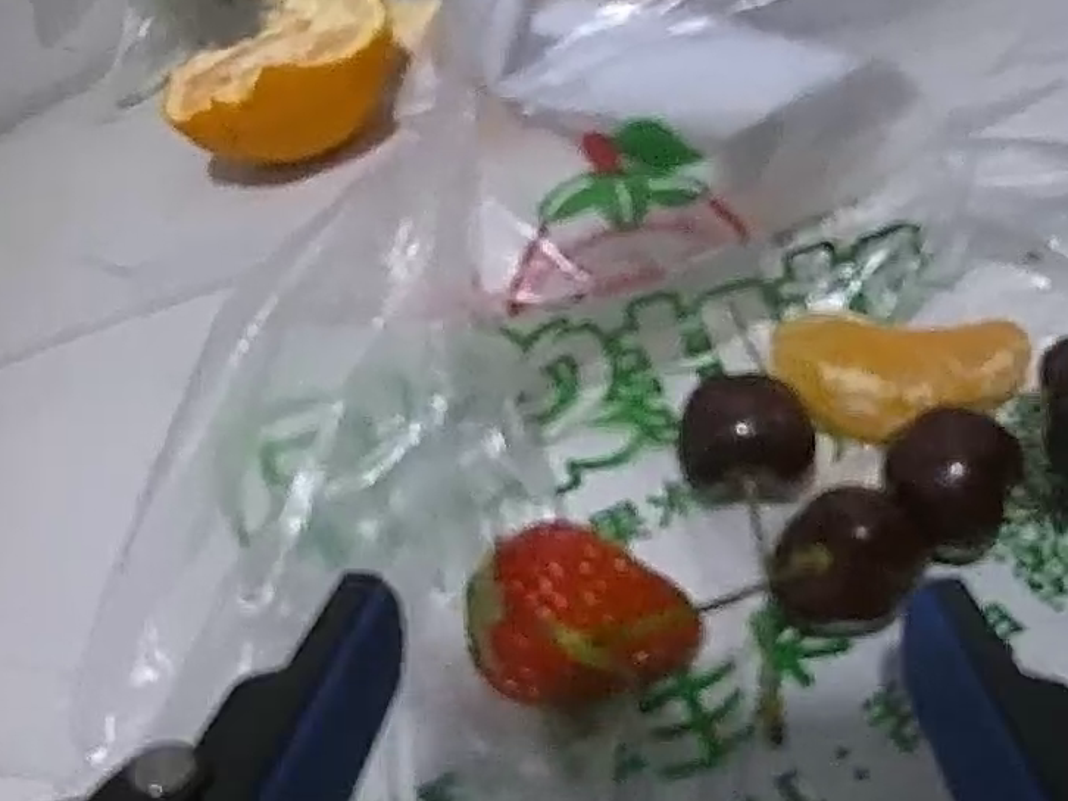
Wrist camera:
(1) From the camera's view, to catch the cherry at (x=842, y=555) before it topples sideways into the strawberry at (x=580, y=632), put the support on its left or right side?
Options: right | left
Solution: left
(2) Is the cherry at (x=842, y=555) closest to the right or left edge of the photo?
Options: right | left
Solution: right
